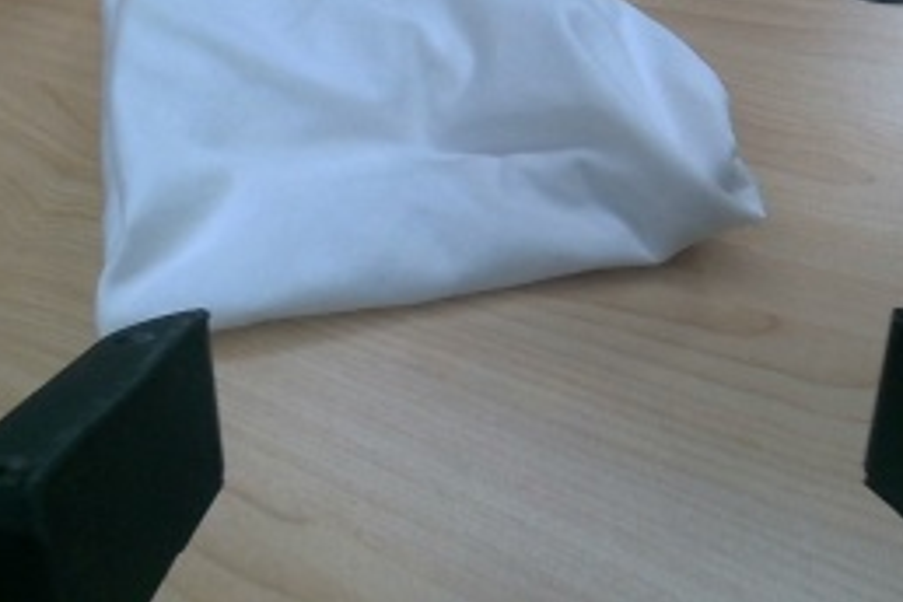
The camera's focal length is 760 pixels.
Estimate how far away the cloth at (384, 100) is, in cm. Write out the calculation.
Real size ≈ 17.2 cm
Edge pixels: (103, 138), (700, 59)
Size in the image = √((700 - 103)² + (138 - 59)²) = 602 px
Distance from the camera = focal length · real size / size in the image = 760 · 17.2 / 602 = 21.7 cm
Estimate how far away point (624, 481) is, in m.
0.17
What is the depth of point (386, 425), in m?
0.19
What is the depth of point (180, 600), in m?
0.17
